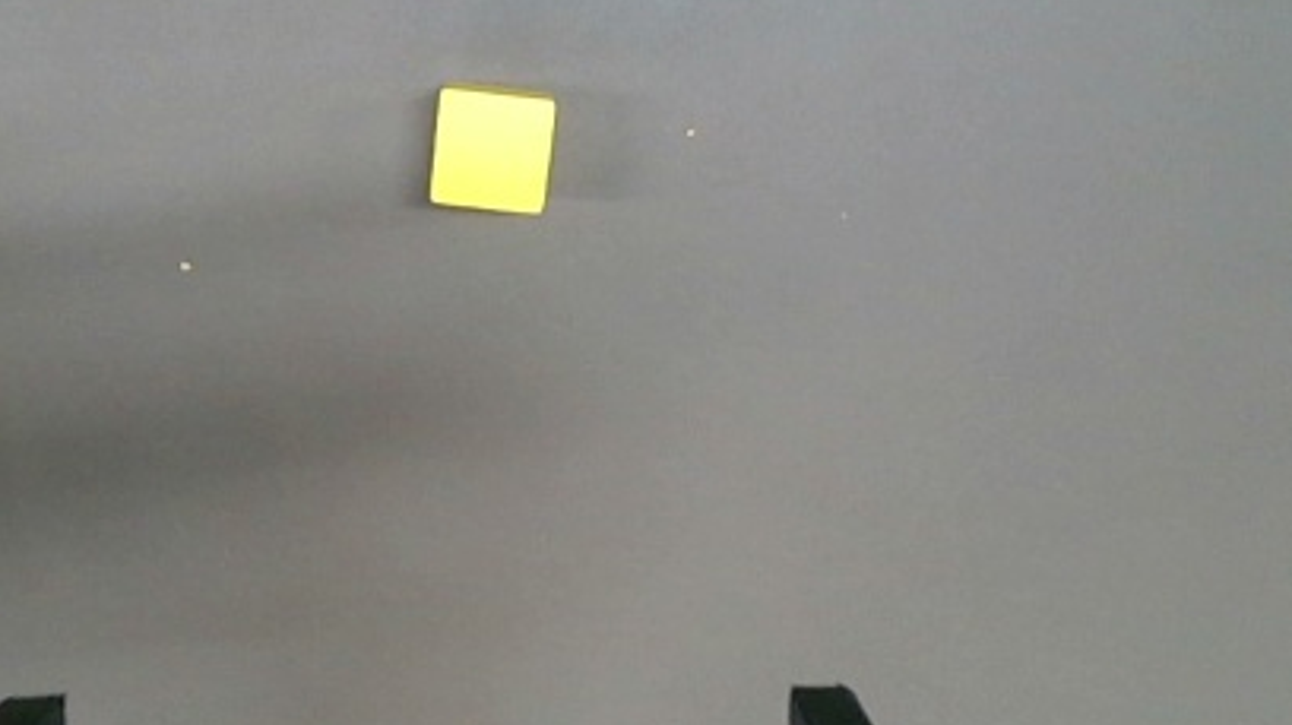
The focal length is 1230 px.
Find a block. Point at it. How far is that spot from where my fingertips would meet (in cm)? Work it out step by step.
Where the fingertips would meet: at (430, 713), depth ≈ 16.4 cm
Block: at (495, 150), depth ≈ 52.0 cm
Ahead = object depth - fingertip depth = 52.0 - 16.4 = 35.6 cm
Right of the fingertips ≈ 0.4 cm
Down from the fingertips ≈ -10.9 cm
Total distance = sqrt(ahead^2 + right^2 + down^2) = sqrt(35.6^2 + 0.4^2 + (-10.9)^2) = 37.2 cm
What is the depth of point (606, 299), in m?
0.58
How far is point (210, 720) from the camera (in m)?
0.63
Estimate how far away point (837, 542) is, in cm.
60.6
